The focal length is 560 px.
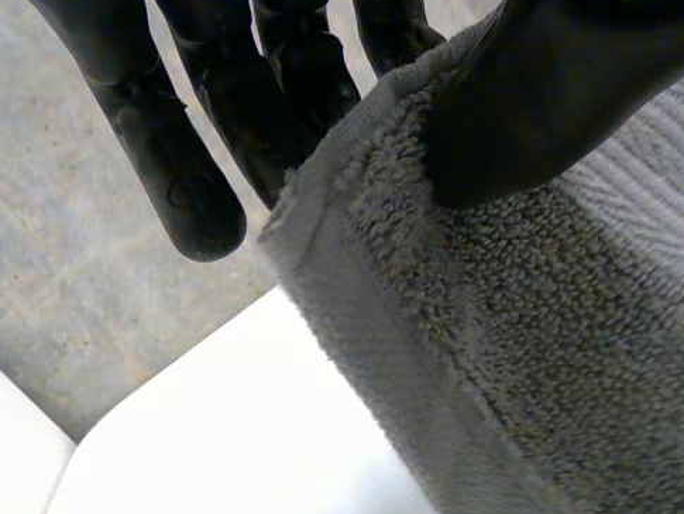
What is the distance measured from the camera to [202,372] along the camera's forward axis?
49.0cm

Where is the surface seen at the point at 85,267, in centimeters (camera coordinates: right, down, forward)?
(-24.2, 1.0, 53.0)

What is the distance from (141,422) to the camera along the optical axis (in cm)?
47.7

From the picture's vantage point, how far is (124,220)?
529 mm

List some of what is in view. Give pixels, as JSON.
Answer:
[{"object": "towel", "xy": [587, 380]}]

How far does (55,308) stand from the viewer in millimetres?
531

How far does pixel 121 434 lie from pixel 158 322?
11.4 cm

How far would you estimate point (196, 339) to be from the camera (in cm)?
56.5

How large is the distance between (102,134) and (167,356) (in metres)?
0.222

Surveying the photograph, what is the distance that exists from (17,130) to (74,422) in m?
0.282

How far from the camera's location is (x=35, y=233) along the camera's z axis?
51.5 centimetres

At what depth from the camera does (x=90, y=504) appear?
1.305 feet

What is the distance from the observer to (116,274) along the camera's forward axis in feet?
1.763

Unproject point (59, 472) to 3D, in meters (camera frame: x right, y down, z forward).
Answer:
(-0.244, 0.186, 0.485)

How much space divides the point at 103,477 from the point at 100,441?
81mm
